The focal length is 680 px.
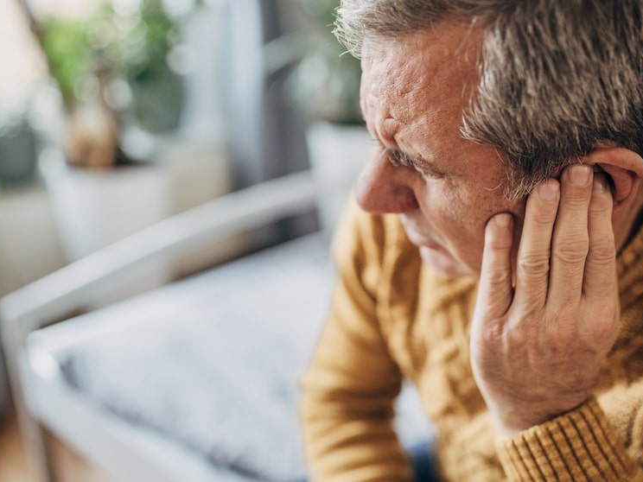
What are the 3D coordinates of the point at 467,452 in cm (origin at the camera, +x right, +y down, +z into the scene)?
(19, 28, 90)

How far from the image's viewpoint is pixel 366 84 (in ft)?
2.06

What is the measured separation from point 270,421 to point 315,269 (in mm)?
601

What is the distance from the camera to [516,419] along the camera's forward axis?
699mm

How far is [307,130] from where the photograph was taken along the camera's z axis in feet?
9.50

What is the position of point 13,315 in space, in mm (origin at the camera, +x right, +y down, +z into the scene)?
(-613, 149, 1373)

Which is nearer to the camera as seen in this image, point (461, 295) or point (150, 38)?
point (461, 295)

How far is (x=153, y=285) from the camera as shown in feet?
8.14

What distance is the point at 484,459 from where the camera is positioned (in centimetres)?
88

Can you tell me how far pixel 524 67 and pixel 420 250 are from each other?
12.5 inches

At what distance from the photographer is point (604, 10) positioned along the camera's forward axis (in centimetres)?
50

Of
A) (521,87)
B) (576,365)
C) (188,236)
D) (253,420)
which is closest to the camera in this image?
(521,87)

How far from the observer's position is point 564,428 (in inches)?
26.2

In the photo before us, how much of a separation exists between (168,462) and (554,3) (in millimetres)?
1018

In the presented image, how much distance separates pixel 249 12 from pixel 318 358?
199 centimetres

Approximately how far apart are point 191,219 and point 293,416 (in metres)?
0.60

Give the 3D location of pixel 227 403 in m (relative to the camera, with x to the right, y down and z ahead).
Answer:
(-0.18, 0.31, 1.31)

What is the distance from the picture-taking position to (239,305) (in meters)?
1.66

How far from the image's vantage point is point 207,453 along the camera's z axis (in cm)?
122

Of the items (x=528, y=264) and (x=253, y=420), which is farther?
(x=253, y=420)

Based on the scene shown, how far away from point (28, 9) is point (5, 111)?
363 mm

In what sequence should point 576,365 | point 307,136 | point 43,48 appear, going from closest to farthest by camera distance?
1. point 576,365
2. point 43,48
3. point 307,136

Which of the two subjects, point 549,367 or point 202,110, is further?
point 202,110
